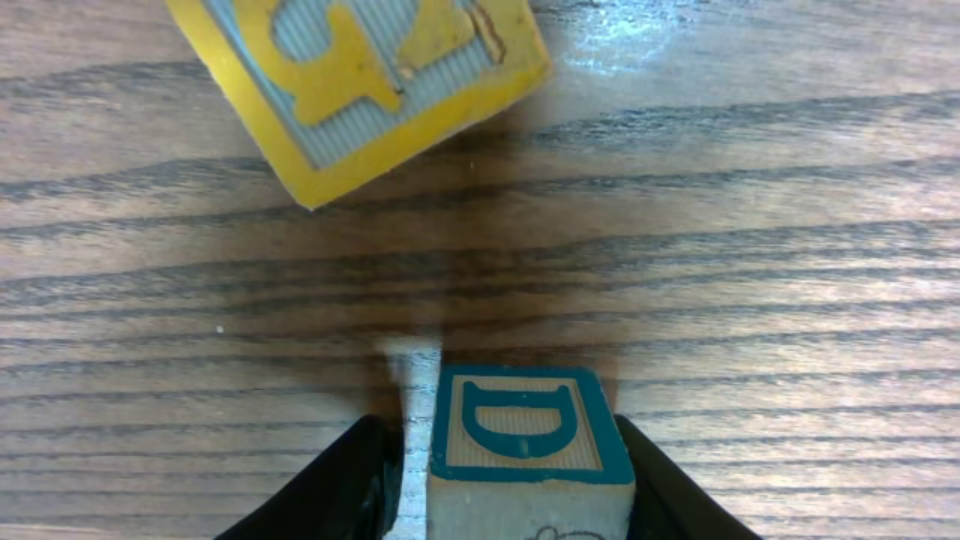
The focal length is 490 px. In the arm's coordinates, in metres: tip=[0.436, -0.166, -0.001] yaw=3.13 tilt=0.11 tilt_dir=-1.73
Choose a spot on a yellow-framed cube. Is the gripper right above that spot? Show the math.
Yellow-framed cube: at (368, 75)
Spot straight below the gripper: (476, 429)
Offset right in the picture ≈ -0.012 m
Offset up in the picture ≈ 0.066 m
Picture right, in the arm's axes = (cos(yaw), sin(yaw)) = (cos(3.13), sin(3.13)) = (-1.000, 0.012)
Picture up, in the arm's axes = (-sin(yaw), cos(yaw)) = (-0.012, -1.000)
Move = offset right × picture right + offset up × picture up = -0.012 × (-1.000, 0.012) + 0.066 × (-0.012, -1.000) = (0.011, -0.066) m
Target = tip + move = (0.436, -0.166) + (0.011, -0.066) = (0.447, -0.232) m
Length of the move = √(0.011² + (-0.066)²) = 0.067 m
Lined up (within 0.02 m)? 0.067 ≥ 0.02, so no
